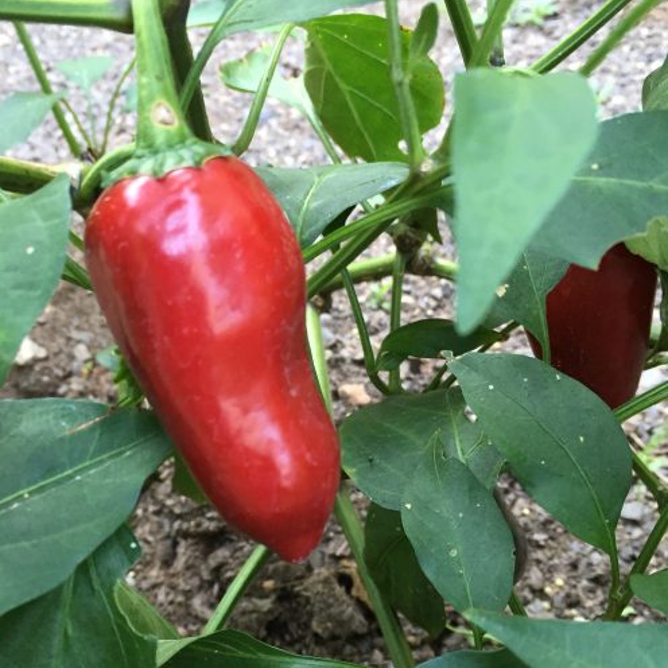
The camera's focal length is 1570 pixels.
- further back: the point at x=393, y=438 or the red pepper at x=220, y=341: the point at x=393, y=438
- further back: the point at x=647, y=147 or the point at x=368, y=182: the point at x=368, y=182
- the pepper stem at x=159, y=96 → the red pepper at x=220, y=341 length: 5.3 cm
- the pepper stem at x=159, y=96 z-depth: 31.4 cm
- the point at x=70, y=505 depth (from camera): 30.4 cm
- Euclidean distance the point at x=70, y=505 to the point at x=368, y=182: 10.0 cm
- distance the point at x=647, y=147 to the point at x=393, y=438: 10.2 cm
